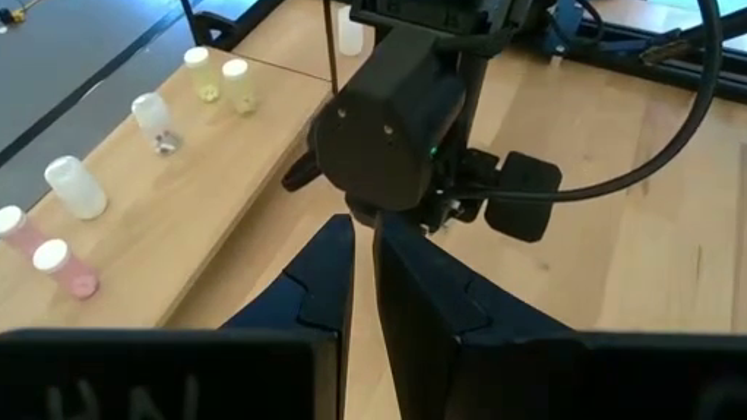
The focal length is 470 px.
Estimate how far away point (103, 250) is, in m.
0.437
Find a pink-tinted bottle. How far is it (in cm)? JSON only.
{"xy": [56, 261], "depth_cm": 36.4}
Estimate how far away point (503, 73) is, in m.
0.611
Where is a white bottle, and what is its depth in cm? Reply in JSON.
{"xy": [72, 183], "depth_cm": 42.9}
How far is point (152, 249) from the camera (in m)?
0.434
